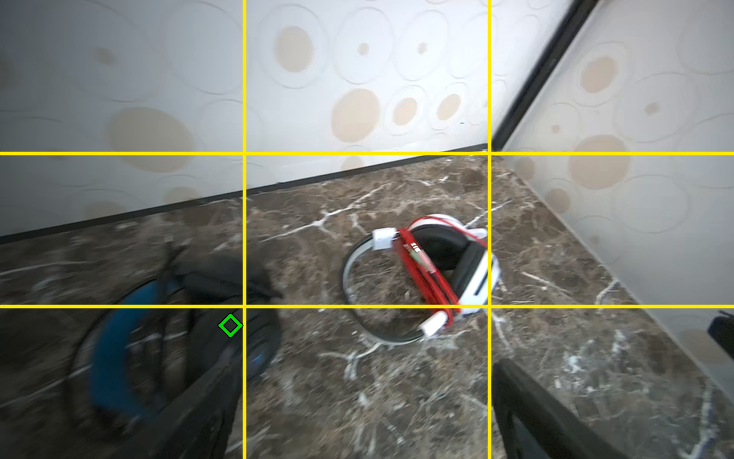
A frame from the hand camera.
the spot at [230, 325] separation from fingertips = 21.6 cm.
